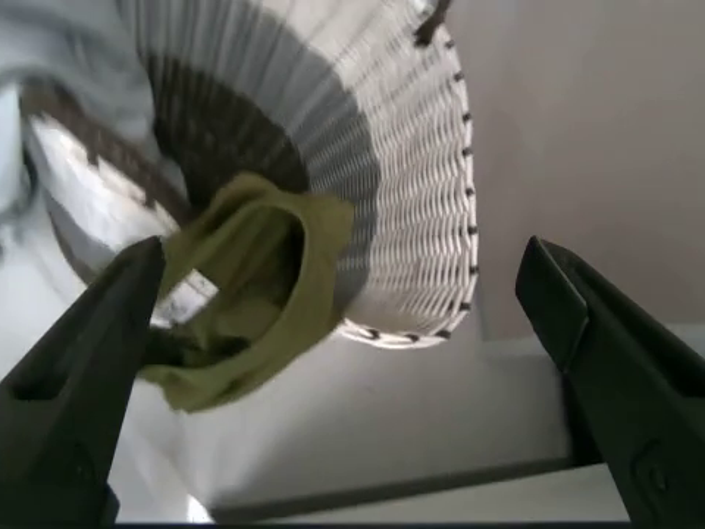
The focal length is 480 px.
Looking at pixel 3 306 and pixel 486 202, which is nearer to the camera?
pixel 3 306

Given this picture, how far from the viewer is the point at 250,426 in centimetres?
72.0

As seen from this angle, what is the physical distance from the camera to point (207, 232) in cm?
23.5

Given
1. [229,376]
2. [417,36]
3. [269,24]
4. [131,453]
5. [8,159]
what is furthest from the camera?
[131,453]

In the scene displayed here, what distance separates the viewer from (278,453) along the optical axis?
73.5 cm

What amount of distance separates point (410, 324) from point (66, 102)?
0.985 ft

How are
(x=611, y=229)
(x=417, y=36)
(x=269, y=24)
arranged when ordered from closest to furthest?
1. (x=417, y=36)
2. (x=269, y=24)
3. (x=611, y=229)

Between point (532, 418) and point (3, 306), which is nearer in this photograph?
point (3, 306)

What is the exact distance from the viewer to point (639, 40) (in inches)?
30.85

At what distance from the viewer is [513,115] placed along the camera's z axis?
0.955 meters

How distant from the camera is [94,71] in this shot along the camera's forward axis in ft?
0.917

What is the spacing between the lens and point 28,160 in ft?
0.814

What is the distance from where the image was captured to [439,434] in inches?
35.35

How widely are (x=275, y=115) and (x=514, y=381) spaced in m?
0.727

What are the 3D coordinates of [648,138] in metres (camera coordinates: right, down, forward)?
(0.450, -0.192, 0.768)

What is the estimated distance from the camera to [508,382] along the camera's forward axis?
1006mm

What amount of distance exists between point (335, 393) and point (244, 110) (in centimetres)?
47.1

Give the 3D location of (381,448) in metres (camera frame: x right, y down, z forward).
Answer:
(0.048, 0.320, 0.831)

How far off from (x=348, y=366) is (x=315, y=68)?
1.621ft

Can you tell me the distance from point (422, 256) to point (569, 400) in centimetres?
79.2

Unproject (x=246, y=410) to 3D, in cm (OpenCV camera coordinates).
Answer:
(-16.5, 22.5, 71.9)

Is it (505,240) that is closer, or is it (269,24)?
(269,24)

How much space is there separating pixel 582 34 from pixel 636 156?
0.804ft
